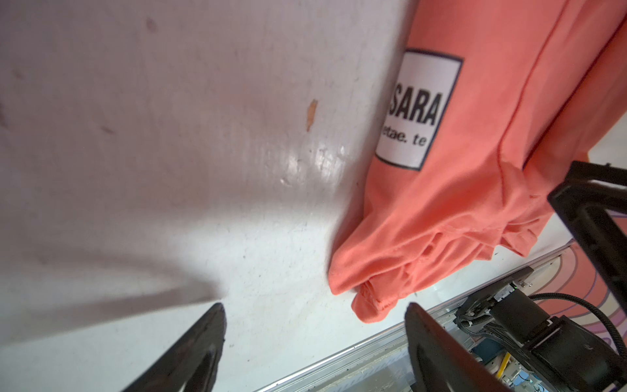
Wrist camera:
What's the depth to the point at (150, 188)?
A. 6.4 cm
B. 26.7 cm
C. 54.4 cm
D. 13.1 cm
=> A
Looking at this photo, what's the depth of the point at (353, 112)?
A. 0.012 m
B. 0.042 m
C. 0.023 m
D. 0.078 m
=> D
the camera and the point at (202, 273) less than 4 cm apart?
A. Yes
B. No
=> B
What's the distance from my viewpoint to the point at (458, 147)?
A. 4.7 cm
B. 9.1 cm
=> B
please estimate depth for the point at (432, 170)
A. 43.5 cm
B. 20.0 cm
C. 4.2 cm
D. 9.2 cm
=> D
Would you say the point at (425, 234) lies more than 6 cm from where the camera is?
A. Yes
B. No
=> A
